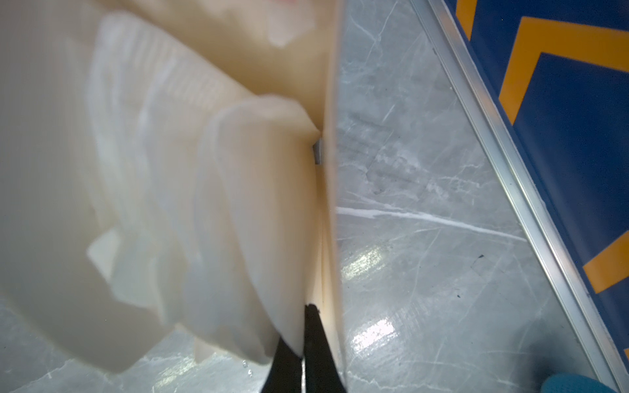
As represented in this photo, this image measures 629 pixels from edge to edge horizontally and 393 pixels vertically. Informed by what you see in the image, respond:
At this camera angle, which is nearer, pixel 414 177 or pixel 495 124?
pixel 414 177

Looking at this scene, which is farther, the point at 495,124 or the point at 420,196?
the point at 495,124

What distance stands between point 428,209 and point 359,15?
13.8 cm

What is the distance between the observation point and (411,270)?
0.512ft

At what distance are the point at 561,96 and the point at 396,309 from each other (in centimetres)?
19.0

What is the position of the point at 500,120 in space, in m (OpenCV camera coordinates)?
(0.184, -0.063, 0.209)

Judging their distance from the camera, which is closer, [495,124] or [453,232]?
[453,232]

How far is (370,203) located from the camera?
15.5 centimetres

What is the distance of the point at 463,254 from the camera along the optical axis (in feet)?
0.516

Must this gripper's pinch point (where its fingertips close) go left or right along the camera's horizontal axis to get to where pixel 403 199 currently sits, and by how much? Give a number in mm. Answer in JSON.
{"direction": "right", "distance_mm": 69}

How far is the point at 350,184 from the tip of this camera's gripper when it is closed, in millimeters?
87

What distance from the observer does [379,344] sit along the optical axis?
0.155 metres

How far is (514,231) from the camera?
15.8 cm

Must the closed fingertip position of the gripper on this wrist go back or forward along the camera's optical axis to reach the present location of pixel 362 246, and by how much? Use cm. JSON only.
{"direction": "forward", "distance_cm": 6.1}

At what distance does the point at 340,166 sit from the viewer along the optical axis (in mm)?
155

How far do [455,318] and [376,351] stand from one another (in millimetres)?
61

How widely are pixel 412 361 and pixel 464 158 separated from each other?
14.0 centimetres

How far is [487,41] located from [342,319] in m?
0.246

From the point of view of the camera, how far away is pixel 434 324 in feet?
0.513

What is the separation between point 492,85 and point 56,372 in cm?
40.3

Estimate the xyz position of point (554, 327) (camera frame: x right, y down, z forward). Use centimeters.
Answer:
(17.8, 9.3, 15.9)

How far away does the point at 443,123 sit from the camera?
157 mm

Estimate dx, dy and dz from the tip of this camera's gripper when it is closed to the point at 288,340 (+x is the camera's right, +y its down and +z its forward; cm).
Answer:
(-0.5, -0.6, -2.4)

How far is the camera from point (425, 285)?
15.6 centimetres

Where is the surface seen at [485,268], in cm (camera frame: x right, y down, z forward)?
(12.7, 5.2, 15.8)
